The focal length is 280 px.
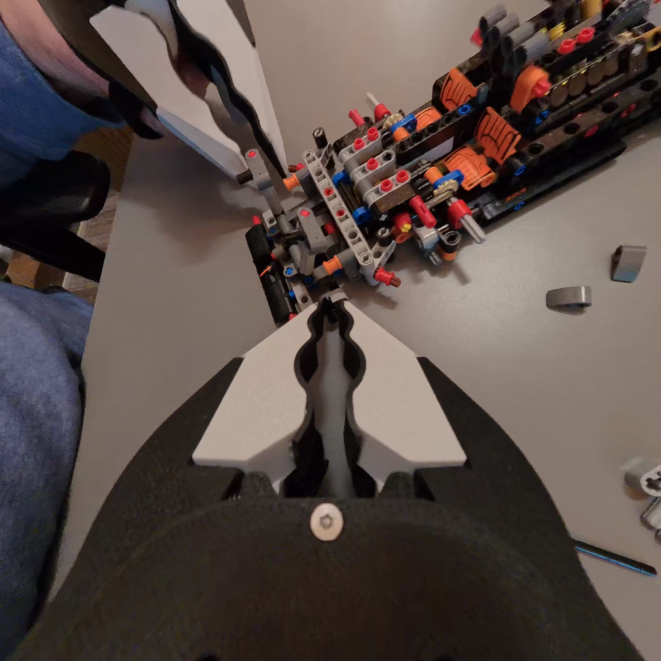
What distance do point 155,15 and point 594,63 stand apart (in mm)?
224

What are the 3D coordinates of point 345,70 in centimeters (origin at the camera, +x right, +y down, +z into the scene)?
(1.1, -19.9, 21.3)

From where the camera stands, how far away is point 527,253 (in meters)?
0.139

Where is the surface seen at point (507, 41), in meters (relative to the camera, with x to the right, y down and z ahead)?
(0.070, -0.114, 0.110)

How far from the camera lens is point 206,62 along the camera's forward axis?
0.168 metres

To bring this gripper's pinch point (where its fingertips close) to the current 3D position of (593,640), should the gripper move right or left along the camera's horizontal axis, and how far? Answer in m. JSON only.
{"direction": "right", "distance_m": 0.037}

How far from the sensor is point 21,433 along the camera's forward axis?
6.70 inches

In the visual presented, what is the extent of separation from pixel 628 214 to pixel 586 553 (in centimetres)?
14.7

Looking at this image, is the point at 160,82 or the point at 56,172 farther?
the point at 56,172

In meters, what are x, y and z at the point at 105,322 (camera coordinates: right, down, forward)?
(-0.178, -0.006, 0.220)

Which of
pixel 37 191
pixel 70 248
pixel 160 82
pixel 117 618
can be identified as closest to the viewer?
pixel 117 618

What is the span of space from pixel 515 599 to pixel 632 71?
0.196 meters

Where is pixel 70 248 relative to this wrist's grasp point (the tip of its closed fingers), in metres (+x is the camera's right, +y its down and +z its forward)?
(-0.349, -0.095, 0.219)

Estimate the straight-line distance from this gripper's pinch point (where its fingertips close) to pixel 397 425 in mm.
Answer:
91

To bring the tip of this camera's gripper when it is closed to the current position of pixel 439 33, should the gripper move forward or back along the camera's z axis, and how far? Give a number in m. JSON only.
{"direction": "forward", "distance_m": 0.041}

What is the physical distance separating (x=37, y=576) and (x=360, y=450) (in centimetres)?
23.7

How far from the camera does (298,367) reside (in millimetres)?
91

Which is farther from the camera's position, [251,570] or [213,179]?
[213,179]

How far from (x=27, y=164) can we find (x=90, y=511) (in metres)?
0.309

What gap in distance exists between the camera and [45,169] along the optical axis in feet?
0.883

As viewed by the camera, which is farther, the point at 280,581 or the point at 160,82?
the point at 160,82

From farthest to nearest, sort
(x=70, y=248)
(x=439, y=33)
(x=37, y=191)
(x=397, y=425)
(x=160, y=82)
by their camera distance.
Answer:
(x=70, y=248) > (x=37, y=191) > (x=439, y=33) > (x=160, y=82) > (x=397, y=425)

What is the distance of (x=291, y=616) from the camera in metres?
0.040

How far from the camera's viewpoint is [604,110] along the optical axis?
12.3cm

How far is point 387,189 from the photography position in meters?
0.131

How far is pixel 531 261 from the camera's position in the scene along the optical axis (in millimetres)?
138

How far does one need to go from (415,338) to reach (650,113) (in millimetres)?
150
